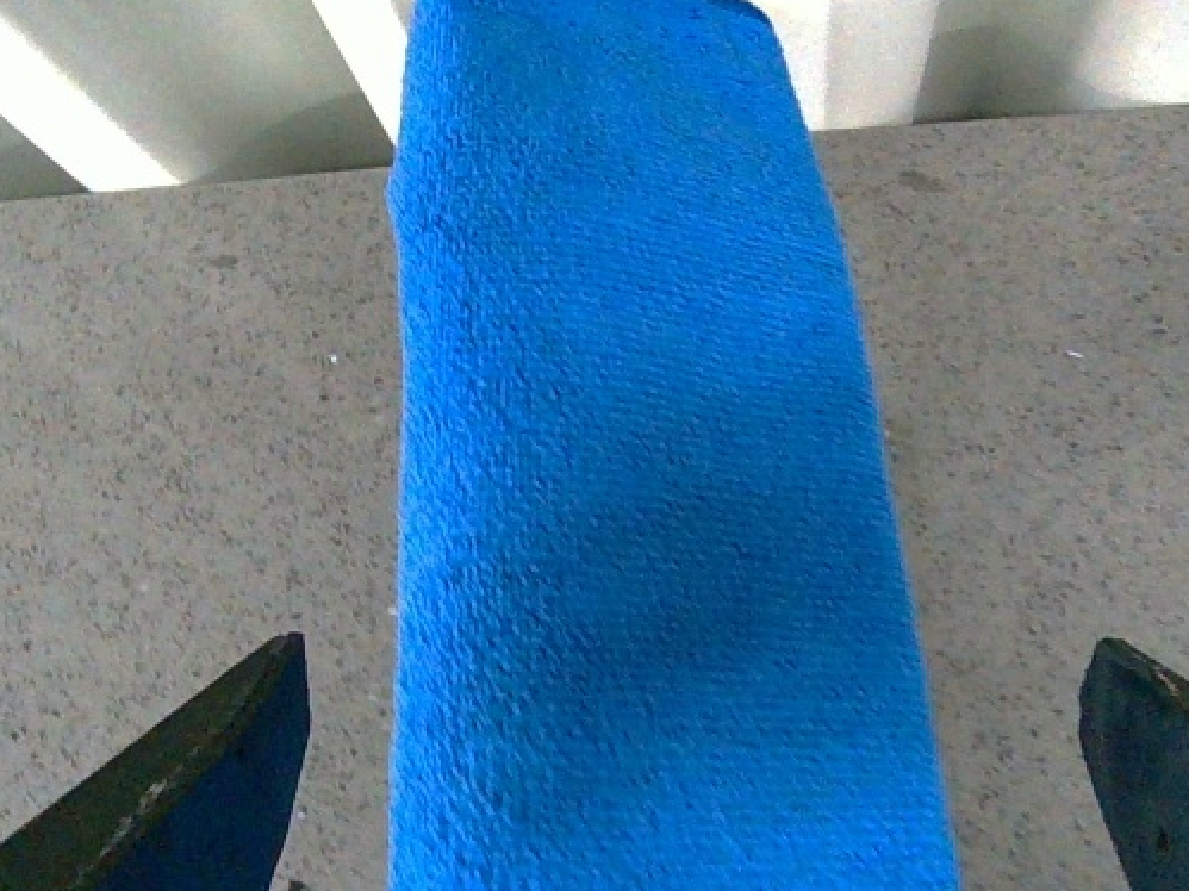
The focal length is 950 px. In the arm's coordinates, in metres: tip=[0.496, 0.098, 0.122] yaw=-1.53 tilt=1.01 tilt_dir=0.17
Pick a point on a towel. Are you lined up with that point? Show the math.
Towel: pixel (646, 489)
Going straight down, the gripper lands at: (714, 771)
Gap right in the image: about -0.009 m
Gap up in the image: about 0.047 m
Image right, in the arm's axes = (cos(yaw), sin(yaw)) = (cos(-1.53), sin(-1.53)) = (0.041, -0.999)
Image up, in the arm's axes = (-sin(yaw), cos(yaw)) = (0.999, 0.041)
Move = gap right * image right + gap up * image up = -0.009 * (0.041, -0.999) + 0.047 * (0.999, 0.041) = (0.047, 0.011) m
New position = tip + move = (0.496, 0.098) + (0.047, 0.011) = (0.543, 0.109) m
Length of the move = sqrt(0.047^2 + 0.011^2) = 0.048 m
Lined up (within 0.02 m)? 0.048 >= 0.02, so no
